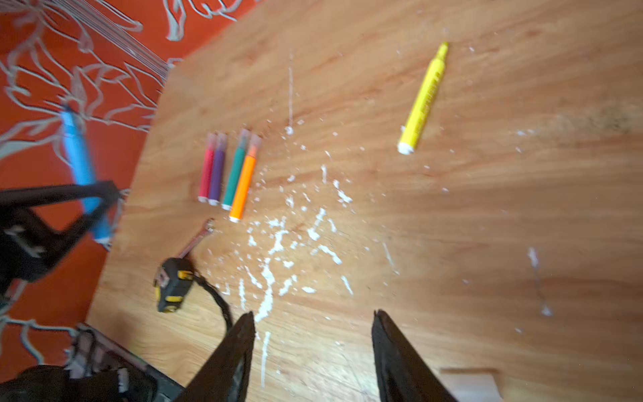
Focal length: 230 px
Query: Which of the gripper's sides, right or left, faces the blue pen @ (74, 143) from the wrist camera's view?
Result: Left
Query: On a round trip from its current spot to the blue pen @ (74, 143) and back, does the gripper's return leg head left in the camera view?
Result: No
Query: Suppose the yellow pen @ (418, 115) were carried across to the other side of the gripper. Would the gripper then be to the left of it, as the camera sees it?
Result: No
